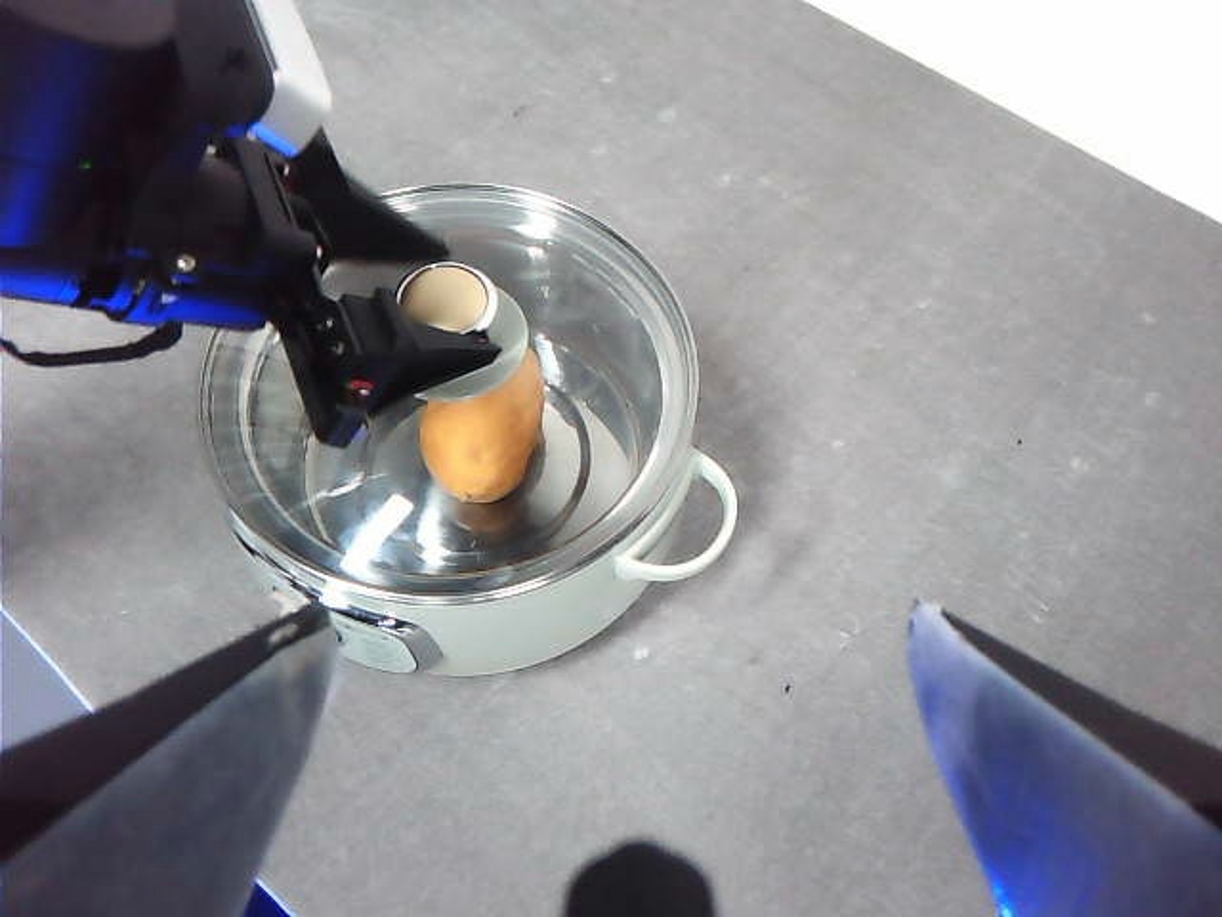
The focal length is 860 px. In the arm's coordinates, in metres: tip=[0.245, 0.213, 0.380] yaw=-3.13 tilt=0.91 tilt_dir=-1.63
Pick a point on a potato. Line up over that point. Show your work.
Potato: pixel (478, 440)
Going straight down, the gripper lands at: (551, 869)
Gap right in the image ~ -0.052 m
Gap up in the image ~ 0.192 m
Image right, in the arm's axes = (cos(yaw), sin(yaw)) = (cos(-3.13), sin(-3.13)) = (-1.000, -0.012)
Image up, in the arm's axes = (-sin(yaw), cos(yaw)) = (0.012, -1.000)
Move = gap right * image right + gap up * image up = -0.052 * (-1.000, -0.012) + 0.192 * (0.012, -1.000) = (0.054, -0.191) m
Target = tip + move = (0.245, 0.213) + (0.054, -0.191) = (0.299, 0.022) m
Length of the move = sqrt(0.054**2 + (-0.191)**2) = 0.198 m
Already lined up (within 0.02 m)? 0.198 >= 0.02, so no
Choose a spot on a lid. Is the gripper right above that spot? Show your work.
Lid: pixel (354, 514)
Going straight down, the gripper lands at: (551, 869)
Gap right in the image ~ -0.121 m
Gap up in the image ~ 0.171 m
Image right, in the arm's axes = (cos(yaw), sin(yaw)) = (cos(-3.13), sin(-3.13)) = (-1.000, -0.012)
Image up, in the arm's axes = (-sin(yaw), cos(yaw)) = (0.012, -1.000)
Move = gap right * image right + gap up * image up = -0.121 * (-1.000, -0.012) + 0.171 * (0.012, -1.000) = (0.123, -0.170) m
Target = tip + move = (0.245, 0.213) + (0.123, -0.170) = (0.368, 0.043) m
Length of the move = sqrt(0.123**2 + (-0.170)**2) = 0.210 m
Lined up (within 0.02 m)? 0.210 >= 0.02, so no
